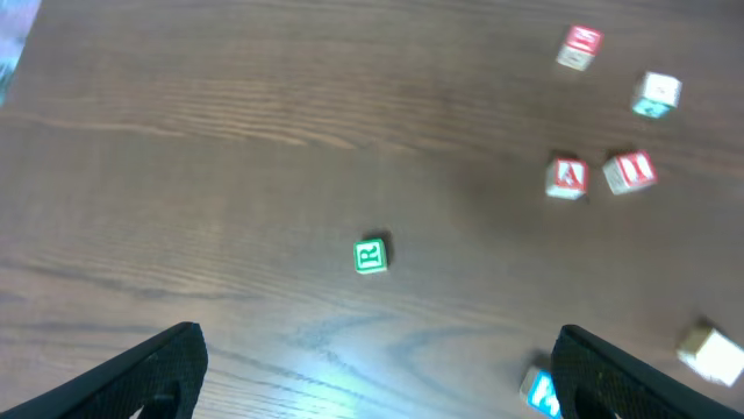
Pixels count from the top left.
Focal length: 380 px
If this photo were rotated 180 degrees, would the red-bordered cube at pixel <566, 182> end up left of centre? yes
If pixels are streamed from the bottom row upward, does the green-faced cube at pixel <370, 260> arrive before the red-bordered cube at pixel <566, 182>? yes
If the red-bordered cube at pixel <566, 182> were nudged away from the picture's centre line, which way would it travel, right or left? right
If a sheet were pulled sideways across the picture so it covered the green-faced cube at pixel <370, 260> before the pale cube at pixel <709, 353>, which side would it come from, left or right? left
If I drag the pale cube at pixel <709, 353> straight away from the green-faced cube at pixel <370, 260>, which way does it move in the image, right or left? right
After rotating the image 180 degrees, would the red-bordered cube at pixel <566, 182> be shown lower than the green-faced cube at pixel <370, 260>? yes
